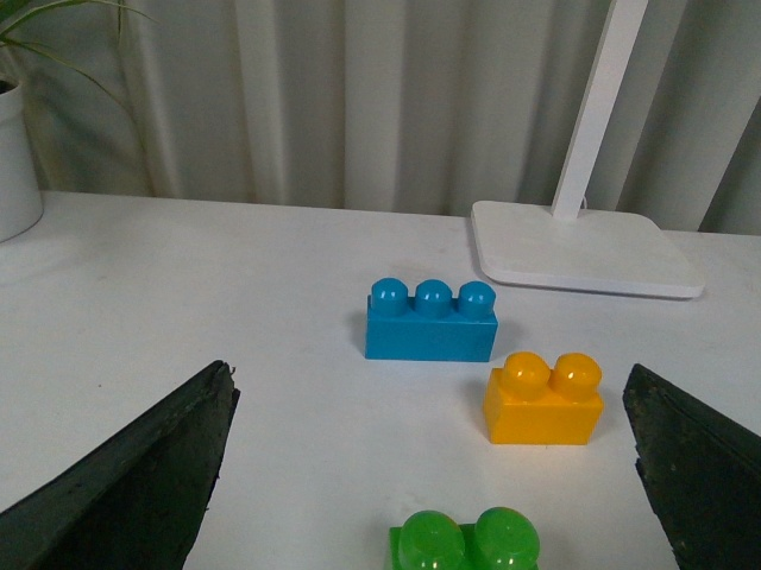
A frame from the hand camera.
Fingertips to the green block at column 503, row 539: how far? Tell me briefly.

5 inches, roughly.

Fingertips to the yellow block at column 538, row 404: how far? Tell me briefly.

8 inches, roughly.

